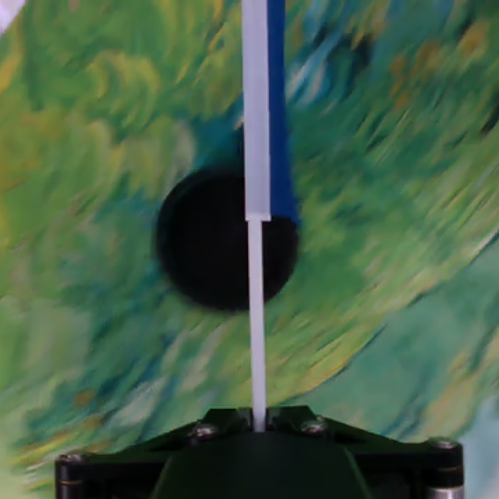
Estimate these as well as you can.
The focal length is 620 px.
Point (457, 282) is zero inches above the table.
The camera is eighteen inches above the table.
